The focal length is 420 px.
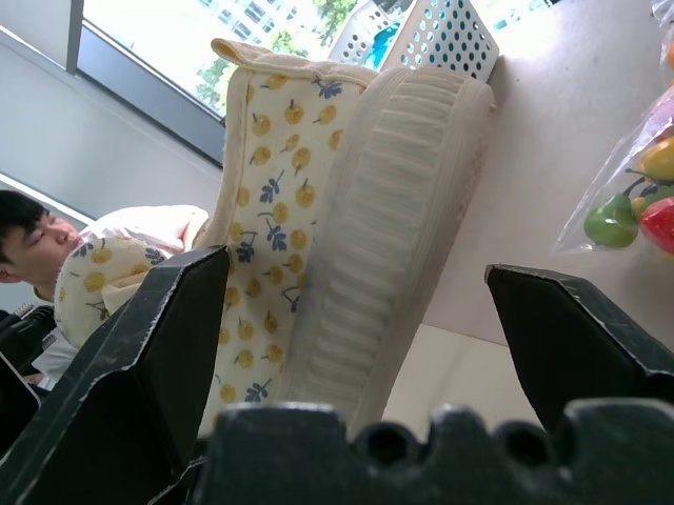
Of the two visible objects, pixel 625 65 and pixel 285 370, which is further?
pixel 625 65

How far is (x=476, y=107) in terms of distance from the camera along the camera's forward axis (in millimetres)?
94

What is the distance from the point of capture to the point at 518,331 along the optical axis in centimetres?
9.0

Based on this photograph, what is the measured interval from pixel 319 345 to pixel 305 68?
0.08m

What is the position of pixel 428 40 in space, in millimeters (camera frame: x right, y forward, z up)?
(98, 431, 219)

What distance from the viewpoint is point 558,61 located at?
41.5cm

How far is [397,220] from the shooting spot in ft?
0.31

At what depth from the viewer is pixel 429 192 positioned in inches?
3.64

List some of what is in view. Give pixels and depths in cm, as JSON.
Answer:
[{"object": "ribbed sole", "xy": [407, 209], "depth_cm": 9.3}]

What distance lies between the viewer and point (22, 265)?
3.098ft

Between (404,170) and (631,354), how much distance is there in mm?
54

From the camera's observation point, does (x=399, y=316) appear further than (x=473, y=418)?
Yes

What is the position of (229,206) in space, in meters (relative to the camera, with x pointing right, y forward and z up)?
(-0.031, 0.125, 0.013)

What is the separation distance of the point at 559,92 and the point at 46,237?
1055 millimetres

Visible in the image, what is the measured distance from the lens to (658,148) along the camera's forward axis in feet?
0.78

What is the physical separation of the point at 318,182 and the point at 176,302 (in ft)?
0.17

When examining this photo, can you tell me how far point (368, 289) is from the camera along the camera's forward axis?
0.310 ft

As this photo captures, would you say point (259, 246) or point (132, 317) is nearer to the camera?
point (132, 317)
